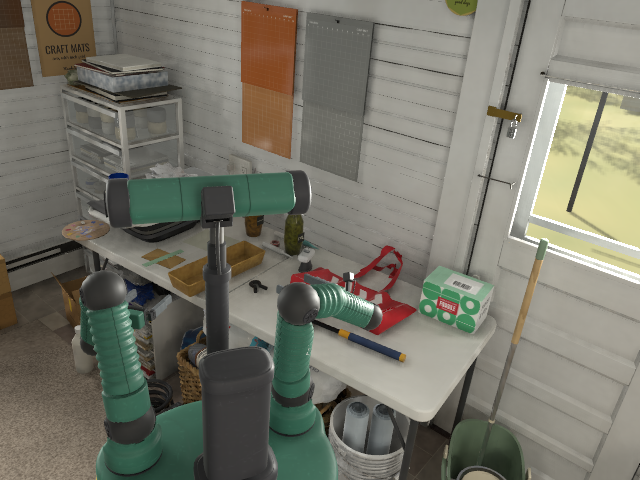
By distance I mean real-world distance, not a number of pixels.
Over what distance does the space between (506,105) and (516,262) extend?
588 mm

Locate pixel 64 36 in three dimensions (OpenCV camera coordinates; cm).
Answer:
(-143.3, -114.1, 306.3)

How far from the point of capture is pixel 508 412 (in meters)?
2.337

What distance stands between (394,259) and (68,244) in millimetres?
2237

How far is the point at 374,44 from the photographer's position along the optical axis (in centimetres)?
217.9

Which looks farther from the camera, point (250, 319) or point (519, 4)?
point (250, 319)

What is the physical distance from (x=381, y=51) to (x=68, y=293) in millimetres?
2037

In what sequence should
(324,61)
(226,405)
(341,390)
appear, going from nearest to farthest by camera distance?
(226,405) < (341,390) < (324,61)

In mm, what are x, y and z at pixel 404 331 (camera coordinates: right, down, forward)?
(317, 343, 2046)

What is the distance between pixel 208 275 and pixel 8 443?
186.5 centimetres

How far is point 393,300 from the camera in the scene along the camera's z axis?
7.279 ft

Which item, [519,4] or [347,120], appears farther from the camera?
[347,120]

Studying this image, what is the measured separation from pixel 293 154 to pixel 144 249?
0.828 meters

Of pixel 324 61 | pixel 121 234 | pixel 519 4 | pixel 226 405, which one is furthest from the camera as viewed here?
pixel 121 234

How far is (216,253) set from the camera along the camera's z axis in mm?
1060

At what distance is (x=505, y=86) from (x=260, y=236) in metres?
1.302

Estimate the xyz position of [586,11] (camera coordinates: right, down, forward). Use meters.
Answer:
(0.817, -0.700, 1.674)

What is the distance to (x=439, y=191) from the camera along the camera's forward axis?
2197 millimetres

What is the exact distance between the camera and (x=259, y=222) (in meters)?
2.596

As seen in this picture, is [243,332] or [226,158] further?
[226,158]

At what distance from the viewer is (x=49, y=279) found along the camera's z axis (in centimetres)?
350.7

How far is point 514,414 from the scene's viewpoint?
7.611ft

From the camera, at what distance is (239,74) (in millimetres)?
2722
